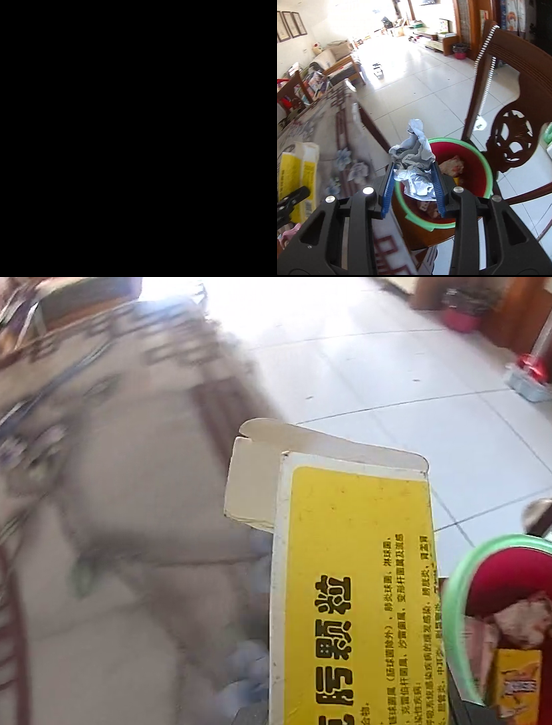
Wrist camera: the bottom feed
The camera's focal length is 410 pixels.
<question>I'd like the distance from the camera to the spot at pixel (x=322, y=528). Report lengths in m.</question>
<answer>0.09m</answer>
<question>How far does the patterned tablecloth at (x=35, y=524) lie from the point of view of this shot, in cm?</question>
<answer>29cm</answer>
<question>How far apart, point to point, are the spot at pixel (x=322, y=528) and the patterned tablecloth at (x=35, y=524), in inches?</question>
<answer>11in</answer>
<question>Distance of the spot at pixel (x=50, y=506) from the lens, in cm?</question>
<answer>30cm</answer>
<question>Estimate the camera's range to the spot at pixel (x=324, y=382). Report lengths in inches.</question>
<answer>65in</answer>
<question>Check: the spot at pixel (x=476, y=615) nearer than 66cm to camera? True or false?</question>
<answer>True</answer>
